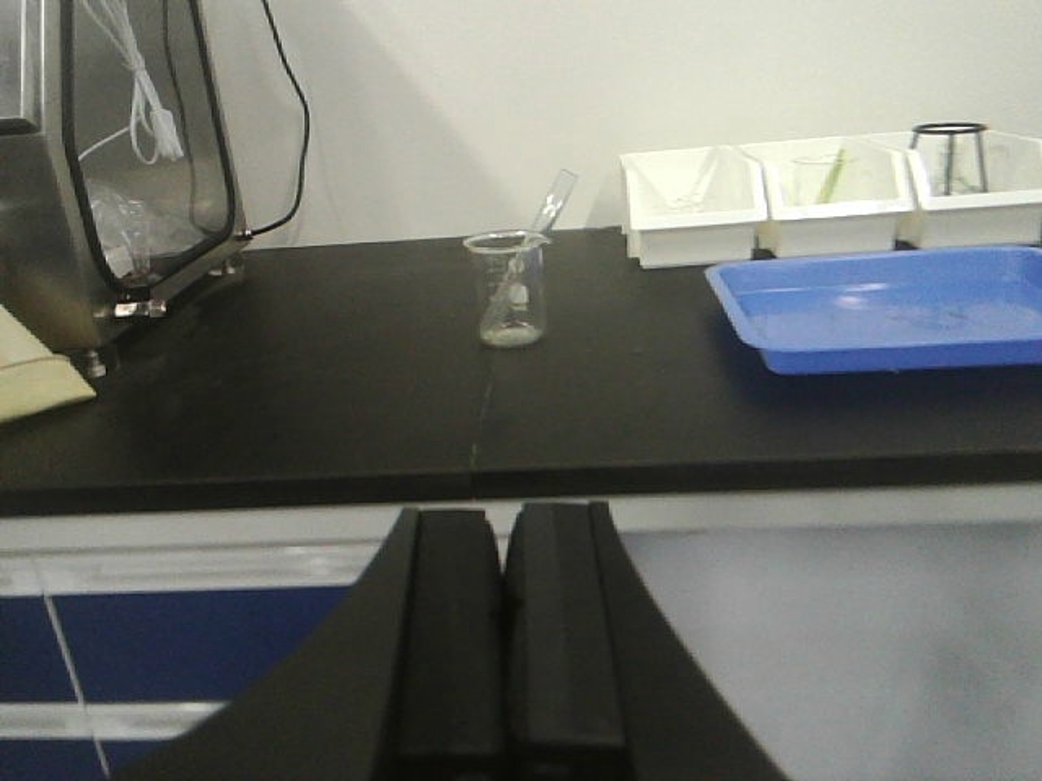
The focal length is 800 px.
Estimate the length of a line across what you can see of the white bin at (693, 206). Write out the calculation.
Real size ~ 15.5 cm
Edges: (628, 211), (764, 201)
Size in the image = sqrt((764 - 628)**2 + (211 - 201)**2) = 136 px
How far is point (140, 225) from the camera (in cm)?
88.3
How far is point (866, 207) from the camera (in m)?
0.909
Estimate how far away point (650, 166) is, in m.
1.131
